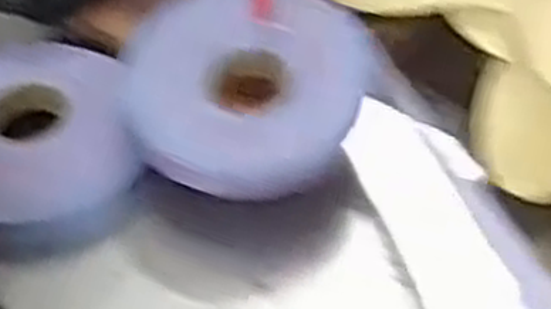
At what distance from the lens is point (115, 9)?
23.16 inches

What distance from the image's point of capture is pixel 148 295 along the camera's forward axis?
485 millimetres

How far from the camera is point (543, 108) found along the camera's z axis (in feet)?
1.659

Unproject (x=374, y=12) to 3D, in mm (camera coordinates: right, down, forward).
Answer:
(49, -71, 561)

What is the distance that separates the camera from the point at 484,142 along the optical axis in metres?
0.521

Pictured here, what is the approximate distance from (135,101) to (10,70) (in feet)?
0.264

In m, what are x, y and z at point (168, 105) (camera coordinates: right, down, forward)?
(-0.050, -0.023, 0.516)

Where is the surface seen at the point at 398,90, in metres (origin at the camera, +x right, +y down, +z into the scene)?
(0.058, -0.030, 0.526)

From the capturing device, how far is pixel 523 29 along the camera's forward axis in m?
0.518

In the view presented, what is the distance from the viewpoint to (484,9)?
1.761ft

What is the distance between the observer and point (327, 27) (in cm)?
52.6

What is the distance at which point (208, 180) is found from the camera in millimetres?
509

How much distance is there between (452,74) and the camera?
0.558m
